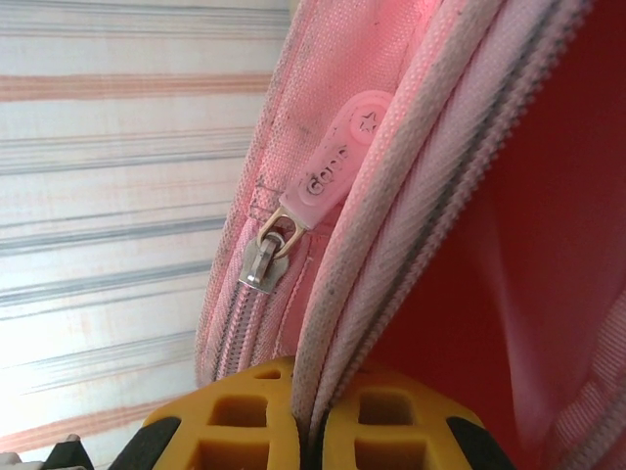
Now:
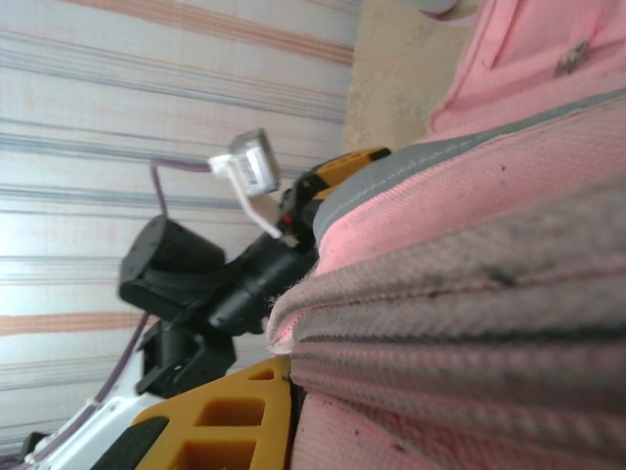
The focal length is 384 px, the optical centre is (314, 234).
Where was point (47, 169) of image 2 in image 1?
[4, 271]
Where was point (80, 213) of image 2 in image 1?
[47, 310]
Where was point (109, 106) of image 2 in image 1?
[55, 192]
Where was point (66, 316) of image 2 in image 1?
[52, 426]
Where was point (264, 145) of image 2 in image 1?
moved
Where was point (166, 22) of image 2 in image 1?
[98, 96]
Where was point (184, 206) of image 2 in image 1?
[156, 278]
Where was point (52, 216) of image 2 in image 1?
[18, 320]
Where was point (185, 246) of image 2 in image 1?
moved
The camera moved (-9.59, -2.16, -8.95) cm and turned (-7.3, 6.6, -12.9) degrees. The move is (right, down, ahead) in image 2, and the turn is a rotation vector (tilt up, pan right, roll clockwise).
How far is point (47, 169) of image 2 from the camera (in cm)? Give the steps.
Same point in image 1: (4, 271)
Lens distortion: small
With the camera's turn undone = (4, 271) rotated by (7.3, -6.6, 12.9) degrees = (-74, 140)
Parallax in x = -74 - 47 = -121 px
Pixels from centre = -74 - 314 = -388 px
Depth = (focal length · move right - pixels from centre · move ahead) / parallax = (384 · (-9.59) - (-388) · (-8.95)) / (-121) = (-3682.56 - 3472.6) / (-121) = -7155.16 / (-121) = 59.1 cm
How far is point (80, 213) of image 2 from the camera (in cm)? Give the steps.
Same point in image 1: (47, 310)
Lens distortion: small
With the camera's turn undone = (47, 310) rotated by (7.3, -6.6, 12.9) degrees = (-28, 194)
Parallax in x = -28 - 80 = -108 px
Pixels from centre = -28 - 314 = -342 px
Depth = (focal length · move right - pixels from centre · move ahead) / parallax = (384 · (-9.59) - (-342) · (-8.95)) / (-108) = (-3682.56 - 3060.9) / (-108) = -6743.46 / (-108) = 62.4 cm
